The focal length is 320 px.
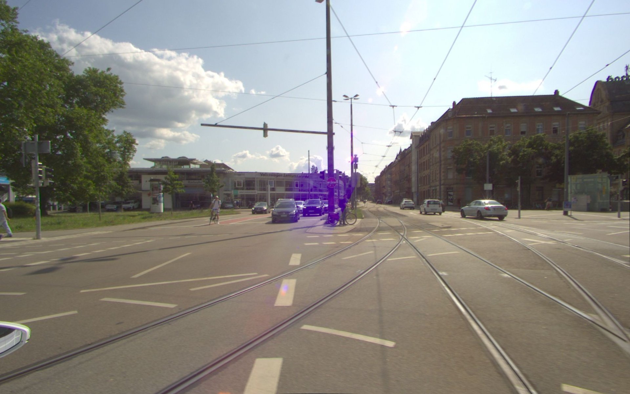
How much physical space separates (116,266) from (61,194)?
37.5 metres

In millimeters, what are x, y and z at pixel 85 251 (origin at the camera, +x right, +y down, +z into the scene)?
(-6920, 1413, 9713)

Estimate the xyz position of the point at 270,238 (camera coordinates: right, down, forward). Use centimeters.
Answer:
(-169, 131, 1223)

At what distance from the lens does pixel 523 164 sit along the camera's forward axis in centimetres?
5073

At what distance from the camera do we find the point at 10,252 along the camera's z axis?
993 centimetres

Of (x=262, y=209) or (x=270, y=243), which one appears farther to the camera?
(x=262, y=209)

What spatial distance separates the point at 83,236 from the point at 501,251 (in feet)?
56.8

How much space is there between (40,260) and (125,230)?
1077 cm

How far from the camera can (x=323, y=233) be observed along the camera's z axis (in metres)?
14.0

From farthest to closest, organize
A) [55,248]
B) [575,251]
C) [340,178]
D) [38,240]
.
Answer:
1. [340,178]
2. [38,240]
3. [55,248]
4. [575,251]

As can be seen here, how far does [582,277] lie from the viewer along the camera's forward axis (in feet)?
20.5

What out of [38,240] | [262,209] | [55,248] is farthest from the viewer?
[262,209]

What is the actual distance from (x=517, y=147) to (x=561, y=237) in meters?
41.7

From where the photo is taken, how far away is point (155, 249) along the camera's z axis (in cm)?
995

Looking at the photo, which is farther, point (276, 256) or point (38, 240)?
point (38, 240)

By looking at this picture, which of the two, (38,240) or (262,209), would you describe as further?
(262,209)

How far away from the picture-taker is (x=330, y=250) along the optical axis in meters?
9.61

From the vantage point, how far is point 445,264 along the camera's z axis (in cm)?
755

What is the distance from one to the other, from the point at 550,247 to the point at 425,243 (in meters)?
3.73

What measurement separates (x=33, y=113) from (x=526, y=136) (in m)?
66.9

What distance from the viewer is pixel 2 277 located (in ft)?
20.7

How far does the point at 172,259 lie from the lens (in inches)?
321

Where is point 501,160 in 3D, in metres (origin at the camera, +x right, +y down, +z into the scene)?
(29.44, -6.44, 50.96)
